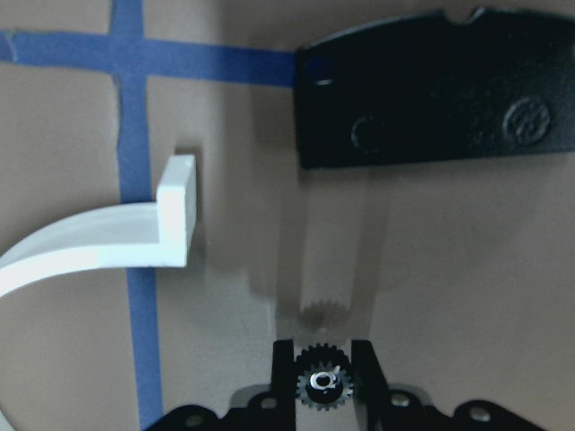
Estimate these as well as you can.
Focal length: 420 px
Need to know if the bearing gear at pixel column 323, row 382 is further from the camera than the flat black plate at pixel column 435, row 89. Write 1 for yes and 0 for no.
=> 1
